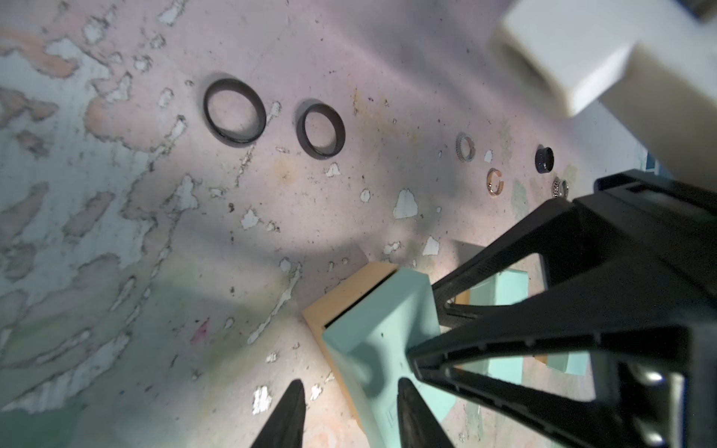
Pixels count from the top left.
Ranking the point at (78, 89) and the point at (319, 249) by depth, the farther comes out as the point at (319, 249).
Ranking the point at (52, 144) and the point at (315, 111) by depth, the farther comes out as the point at (315, 111).
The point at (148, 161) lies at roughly 0.090m from the camera.
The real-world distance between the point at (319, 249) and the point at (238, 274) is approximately 0.039m.
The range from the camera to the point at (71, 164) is 0.080m.
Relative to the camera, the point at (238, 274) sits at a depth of 0.107m.
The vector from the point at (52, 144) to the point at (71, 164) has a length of 0.007m.
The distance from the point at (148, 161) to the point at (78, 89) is 0.025m.
